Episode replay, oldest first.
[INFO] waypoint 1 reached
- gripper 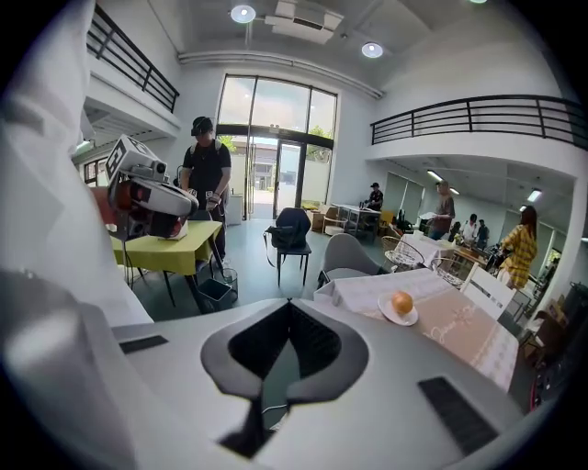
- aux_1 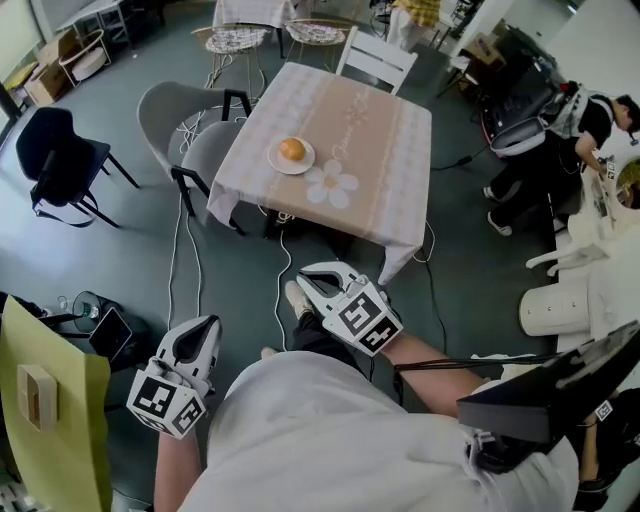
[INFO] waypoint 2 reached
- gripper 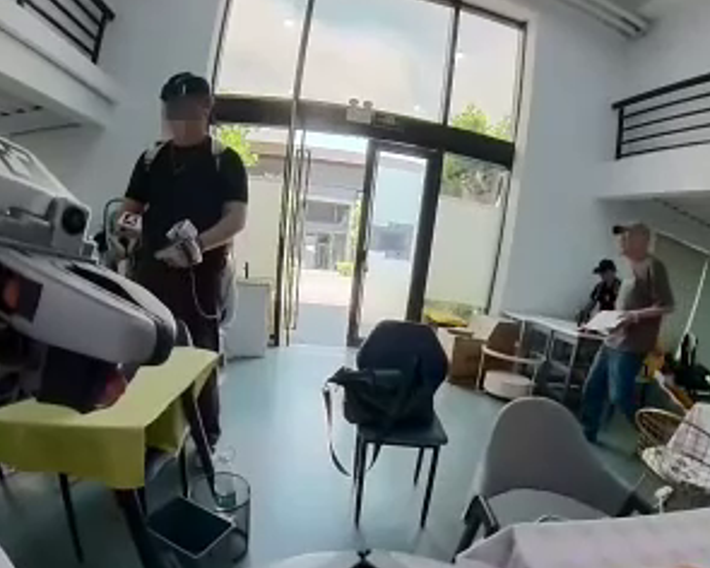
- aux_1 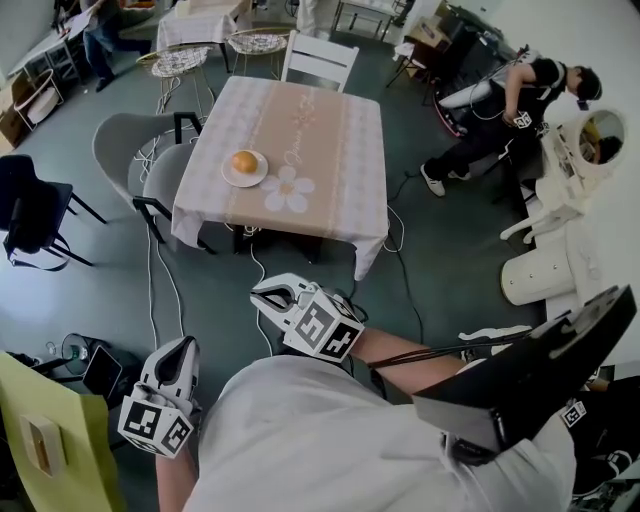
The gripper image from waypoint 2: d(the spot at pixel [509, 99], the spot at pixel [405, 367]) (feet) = 14
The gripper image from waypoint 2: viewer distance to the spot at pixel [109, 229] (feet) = 11
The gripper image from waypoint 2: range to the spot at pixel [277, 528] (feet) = 4
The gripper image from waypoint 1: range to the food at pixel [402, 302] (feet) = 1
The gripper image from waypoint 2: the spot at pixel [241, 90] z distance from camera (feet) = 13
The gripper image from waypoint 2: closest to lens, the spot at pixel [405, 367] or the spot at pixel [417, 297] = spot at pixel [405, 367]
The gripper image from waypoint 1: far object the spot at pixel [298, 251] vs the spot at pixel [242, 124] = spot at pixel [242, 124]
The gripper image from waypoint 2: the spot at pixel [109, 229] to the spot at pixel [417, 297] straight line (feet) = 11
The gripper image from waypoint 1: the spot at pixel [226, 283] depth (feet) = 4
